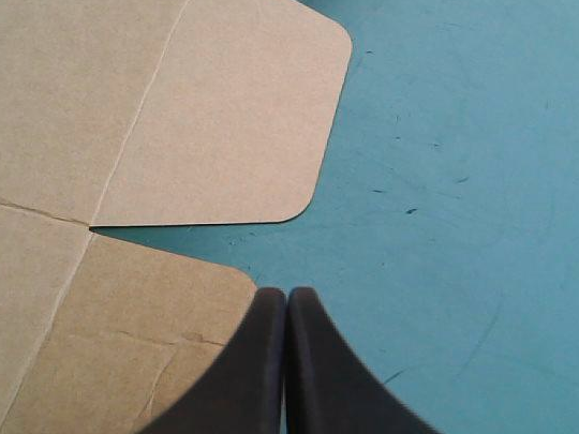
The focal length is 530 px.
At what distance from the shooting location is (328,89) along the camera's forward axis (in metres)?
0.286

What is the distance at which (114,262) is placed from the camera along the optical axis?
240 millimetres

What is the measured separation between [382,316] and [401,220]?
4.9 centimetres

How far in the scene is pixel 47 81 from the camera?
0.880 ft

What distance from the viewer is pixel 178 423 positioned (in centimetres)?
7.0

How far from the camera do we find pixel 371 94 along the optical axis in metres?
0.286

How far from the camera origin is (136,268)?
23.9 cm

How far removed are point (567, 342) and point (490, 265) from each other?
45 mm

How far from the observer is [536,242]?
10.20 inches

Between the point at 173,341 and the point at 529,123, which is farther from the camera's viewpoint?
the point at 529,123

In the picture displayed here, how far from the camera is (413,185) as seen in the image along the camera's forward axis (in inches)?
10.49

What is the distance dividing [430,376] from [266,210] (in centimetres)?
10.3

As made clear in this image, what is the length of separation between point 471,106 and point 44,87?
225 mm

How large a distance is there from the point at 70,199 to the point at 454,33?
0.230 metres

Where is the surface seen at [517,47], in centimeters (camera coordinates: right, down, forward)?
(13.2, -9.8, 30.7)

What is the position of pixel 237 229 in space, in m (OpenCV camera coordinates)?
(-0.025, 0.006, 0.250)

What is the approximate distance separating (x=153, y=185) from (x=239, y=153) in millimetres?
45

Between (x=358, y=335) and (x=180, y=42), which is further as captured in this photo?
(x=180, y=42)

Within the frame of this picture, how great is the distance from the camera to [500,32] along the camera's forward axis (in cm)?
31.0

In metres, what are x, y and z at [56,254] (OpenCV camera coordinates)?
(-0.105, 0.017, 0.239)
